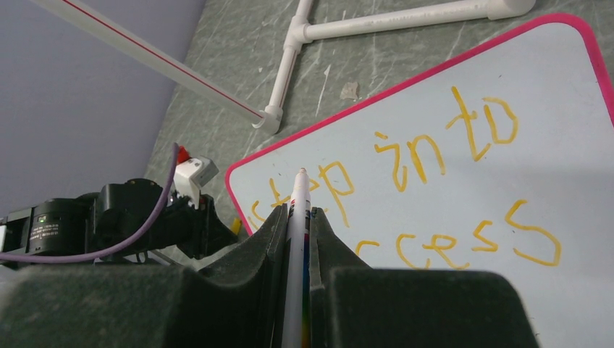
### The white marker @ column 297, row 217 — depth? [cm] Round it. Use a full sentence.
The depth of the white marker @ column 297, row 217 is 12cm.

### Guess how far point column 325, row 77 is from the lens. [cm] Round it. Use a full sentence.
The z-distance from the camera to point column 325, row 77 is 56cm.

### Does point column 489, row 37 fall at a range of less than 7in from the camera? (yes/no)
no

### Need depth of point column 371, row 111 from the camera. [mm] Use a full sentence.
In camera coordinates, point column 371, row 111 has a depth of 276mm.

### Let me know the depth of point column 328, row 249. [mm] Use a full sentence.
The z-distance from the camera to point column 328, row 249 is 88mm.

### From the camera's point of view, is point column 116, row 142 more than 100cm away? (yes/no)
no

